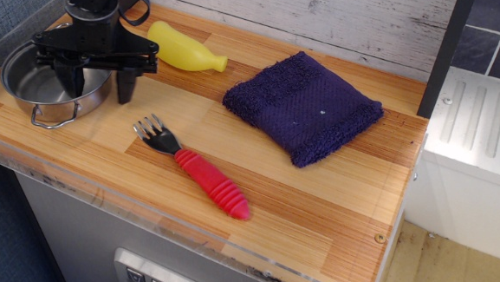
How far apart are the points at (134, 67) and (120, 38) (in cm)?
2.7
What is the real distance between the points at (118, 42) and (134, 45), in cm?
1.4
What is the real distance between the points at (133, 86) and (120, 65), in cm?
2.3
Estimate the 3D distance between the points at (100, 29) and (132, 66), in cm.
4.7
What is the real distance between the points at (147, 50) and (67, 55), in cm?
6.9
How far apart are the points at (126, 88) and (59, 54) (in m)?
0.063
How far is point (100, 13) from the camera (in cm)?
39.7
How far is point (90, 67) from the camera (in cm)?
45.8
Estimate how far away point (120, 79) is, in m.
0.456
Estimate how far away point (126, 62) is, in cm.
45.0
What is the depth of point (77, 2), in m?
0.395
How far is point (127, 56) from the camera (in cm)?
45.0
